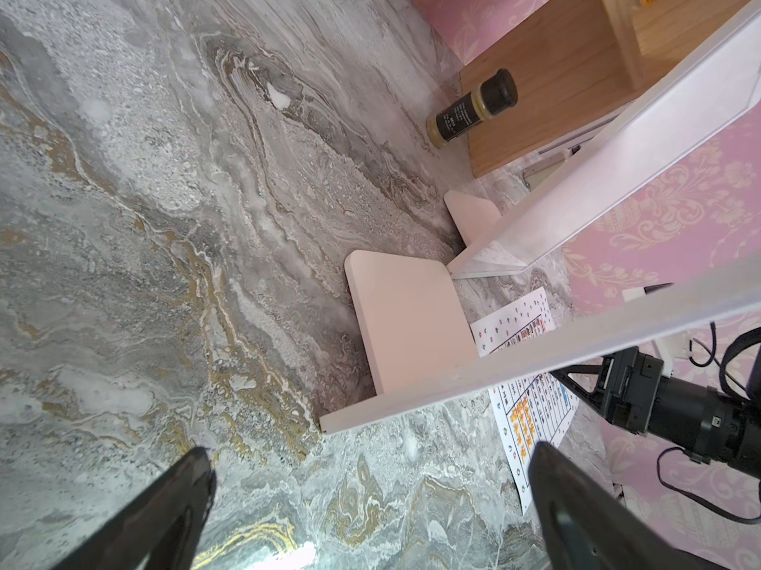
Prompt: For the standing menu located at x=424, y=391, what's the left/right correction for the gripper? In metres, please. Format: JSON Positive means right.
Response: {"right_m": 0.025}

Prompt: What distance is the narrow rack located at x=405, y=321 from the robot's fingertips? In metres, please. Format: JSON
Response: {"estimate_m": 0.191}

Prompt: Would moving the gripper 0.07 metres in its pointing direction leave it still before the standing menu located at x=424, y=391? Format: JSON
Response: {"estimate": false}

